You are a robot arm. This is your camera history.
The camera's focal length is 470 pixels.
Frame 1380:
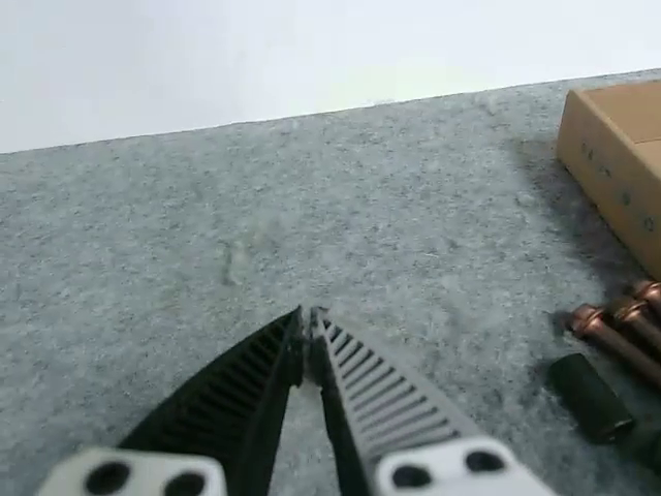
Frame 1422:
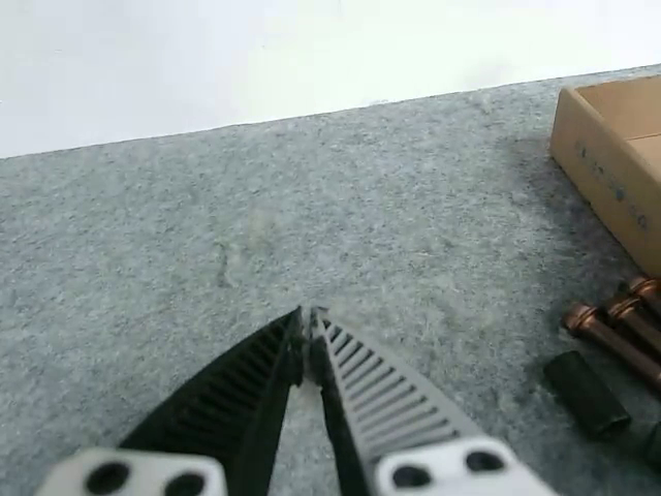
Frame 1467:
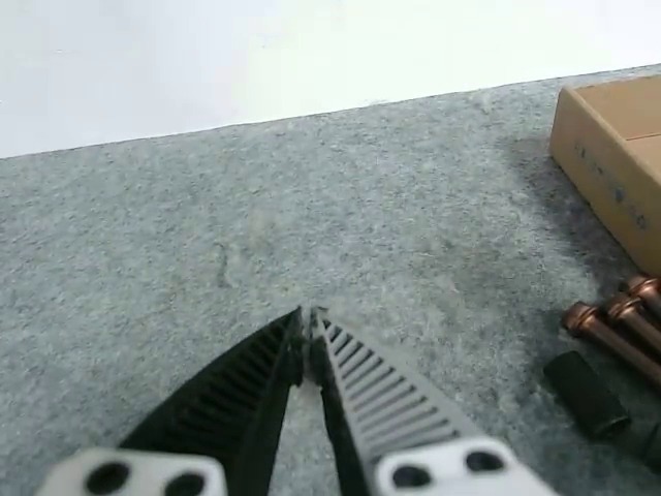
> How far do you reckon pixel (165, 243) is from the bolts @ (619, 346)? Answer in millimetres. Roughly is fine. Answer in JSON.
{"result_mm": 288}
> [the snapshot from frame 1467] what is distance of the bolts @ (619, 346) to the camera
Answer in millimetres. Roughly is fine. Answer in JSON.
{"result_mm": 216}
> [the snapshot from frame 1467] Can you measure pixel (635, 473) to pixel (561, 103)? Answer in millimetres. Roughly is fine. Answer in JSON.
{"result_mm": 238}
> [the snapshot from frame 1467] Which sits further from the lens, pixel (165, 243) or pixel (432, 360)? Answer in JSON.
{"result": "pixel (165, 243)"}
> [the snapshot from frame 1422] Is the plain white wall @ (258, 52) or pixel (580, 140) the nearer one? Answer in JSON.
{"result": "pixel (580, 140)"}
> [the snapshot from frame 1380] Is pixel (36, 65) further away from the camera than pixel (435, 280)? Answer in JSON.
{"result": true}
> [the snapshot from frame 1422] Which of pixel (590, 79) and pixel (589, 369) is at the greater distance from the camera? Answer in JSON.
{"result": "pixel (590, 79)"}
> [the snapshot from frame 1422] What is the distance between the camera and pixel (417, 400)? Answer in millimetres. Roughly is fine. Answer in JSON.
{"result_mm": 90}
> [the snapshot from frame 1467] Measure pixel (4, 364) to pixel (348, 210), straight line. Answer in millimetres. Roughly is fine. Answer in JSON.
{"result_mm": 237}
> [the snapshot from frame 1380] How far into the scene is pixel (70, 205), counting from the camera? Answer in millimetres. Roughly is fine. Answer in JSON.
{"result_mm": 398}
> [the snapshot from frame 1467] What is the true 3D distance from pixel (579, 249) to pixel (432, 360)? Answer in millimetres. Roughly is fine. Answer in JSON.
{"result_mm": 119}
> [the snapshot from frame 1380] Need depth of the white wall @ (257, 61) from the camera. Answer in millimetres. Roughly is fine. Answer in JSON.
{"result_mm": 428}
